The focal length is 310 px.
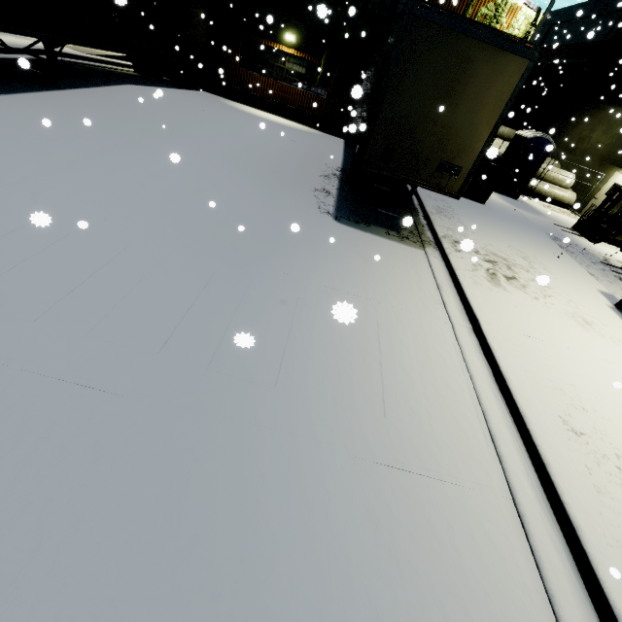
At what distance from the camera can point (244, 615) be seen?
7.25 feet

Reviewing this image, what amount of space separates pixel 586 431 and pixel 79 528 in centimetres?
584

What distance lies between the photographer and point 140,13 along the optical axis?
40.3 ft

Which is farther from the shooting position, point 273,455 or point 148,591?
point 273,455

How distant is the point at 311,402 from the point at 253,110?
2039 centimetres

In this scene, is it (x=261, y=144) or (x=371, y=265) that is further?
(x=261, y=144)

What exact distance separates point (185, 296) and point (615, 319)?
9.74m

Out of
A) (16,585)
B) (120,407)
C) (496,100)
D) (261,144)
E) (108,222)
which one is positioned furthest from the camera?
(261,144)

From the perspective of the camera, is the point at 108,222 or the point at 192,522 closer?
the point at 192,522

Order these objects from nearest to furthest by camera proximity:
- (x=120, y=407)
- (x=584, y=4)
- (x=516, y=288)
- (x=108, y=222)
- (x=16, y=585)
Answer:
(x=16, y=585) → (x=120, y=407) → (x=108, y=222) → (x=516, y=288) → (x=584, y=4)

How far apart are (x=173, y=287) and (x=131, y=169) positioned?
4.29 meters

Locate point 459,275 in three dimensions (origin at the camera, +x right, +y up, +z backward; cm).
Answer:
(328, 78, -688)

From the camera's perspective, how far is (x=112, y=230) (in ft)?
16.8

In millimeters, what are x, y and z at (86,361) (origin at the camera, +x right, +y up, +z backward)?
(-2394, -535, -3324)

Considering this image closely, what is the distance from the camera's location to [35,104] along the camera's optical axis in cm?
836

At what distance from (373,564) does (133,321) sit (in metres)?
3.63

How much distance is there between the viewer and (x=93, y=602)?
6.77 feet

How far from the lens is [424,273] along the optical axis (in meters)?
7.15

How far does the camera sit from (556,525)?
10.8 feet

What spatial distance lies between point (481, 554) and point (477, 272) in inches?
233

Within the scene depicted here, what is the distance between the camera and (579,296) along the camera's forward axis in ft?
26.3

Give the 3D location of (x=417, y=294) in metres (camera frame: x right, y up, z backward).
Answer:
(2.17, 0.33, -6.34)

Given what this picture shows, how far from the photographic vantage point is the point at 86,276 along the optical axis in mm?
4215
